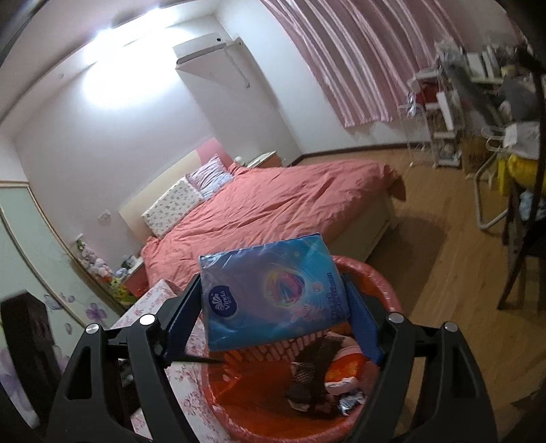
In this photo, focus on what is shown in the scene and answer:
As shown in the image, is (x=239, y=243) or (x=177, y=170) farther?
(x=177, y=170)

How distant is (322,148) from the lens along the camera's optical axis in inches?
109.68

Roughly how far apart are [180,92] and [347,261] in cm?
275.6

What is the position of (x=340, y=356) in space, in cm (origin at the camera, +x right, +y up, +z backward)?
(11.4, -23.1, -29.2)

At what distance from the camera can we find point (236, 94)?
96.77 inches

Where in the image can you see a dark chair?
(526, 245)

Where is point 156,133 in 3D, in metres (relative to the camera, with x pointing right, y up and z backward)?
(-1.362, 1.031, -2.010)

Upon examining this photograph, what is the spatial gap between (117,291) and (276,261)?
100.22 inches

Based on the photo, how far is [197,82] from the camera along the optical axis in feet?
7.048

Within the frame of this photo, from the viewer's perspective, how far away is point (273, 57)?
214.9cm

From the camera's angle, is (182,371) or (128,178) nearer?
(182,371)

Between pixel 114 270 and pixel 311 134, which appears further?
pixel 311 134

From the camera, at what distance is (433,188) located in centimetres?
116.4

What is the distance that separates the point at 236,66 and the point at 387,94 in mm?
2094

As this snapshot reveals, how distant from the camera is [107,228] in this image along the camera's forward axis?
1.836 m

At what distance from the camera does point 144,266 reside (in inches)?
72.34

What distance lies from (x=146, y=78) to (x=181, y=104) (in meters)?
0.619

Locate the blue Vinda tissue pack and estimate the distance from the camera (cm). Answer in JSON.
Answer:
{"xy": [270, 296], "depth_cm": 9.0}

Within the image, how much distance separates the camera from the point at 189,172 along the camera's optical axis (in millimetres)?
2226
